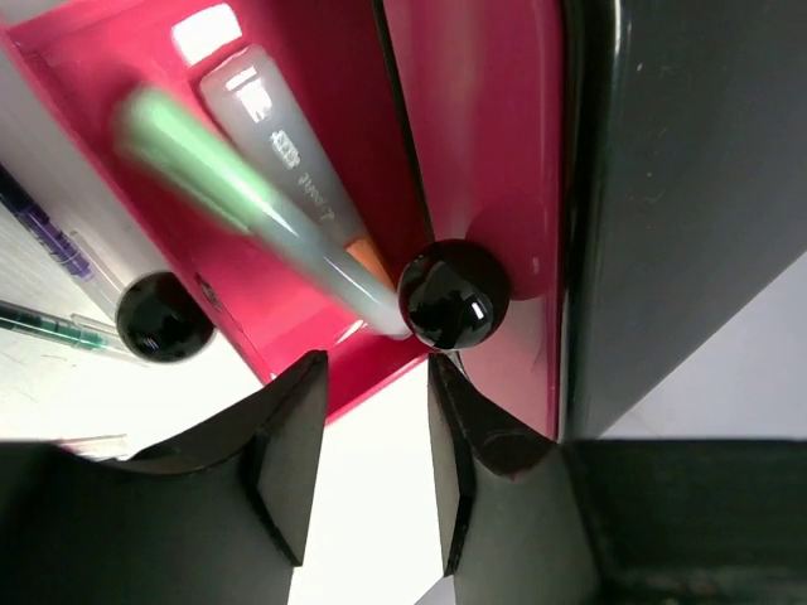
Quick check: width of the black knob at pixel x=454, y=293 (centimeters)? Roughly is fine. 3 centimeters.
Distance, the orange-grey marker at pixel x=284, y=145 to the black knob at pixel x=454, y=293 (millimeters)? 77 millimeters.
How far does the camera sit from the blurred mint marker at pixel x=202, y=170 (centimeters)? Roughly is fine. 14 centimeters.
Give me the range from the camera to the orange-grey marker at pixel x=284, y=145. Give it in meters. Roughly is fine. 0.16 meters.
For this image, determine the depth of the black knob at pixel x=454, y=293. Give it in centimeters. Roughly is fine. 13 centimeters.
